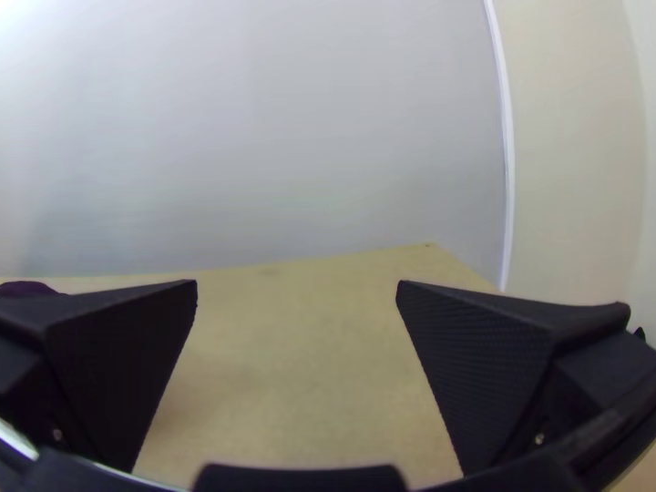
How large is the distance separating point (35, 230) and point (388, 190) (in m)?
0.902

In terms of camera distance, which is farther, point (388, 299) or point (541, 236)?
point (541, 236)

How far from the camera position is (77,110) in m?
0.488

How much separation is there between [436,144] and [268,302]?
481mm

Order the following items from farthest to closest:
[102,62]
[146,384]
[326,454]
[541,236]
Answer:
[541,236] → [102,62] → [326,454] → [146,384]

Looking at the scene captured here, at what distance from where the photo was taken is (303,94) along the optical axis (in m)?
0.559

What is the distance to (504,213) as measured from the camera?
0.706 metres

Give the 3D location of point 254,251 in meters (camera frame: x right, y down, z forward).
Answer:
(-0.152, 0.014, 0.643)

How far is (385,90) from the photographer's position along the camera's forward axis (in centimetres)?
57.7

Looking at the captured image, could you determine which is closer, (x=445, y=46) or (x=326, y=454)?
(x=326, y=454)

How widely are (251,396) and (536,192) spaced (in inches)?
27.68

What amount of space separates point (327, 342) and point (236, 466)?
6.83 inches

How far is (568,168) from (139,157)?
2.959 feet

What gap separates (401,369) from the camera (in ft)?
0.903

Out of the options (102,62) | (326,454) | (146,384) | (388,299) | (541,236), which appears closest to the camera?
(146,384)

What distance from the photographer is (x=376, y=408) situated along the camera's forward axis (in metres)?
0.233

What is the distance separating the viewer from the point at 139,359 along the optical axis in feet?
0.211

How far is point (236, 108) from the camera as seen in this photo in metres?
0.551

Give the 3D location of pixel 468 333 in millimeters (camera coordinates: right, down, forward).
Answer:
(35, 22, 69)

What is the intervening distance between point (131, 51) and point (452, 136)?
732 millimetres

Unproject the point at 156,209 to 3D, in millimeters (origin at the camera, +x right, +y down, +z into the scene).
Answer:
(-363, -71, 590)

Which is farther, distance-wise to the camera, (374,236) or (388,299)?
(374,236)

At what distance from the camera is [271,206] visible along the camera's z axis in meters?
0.620
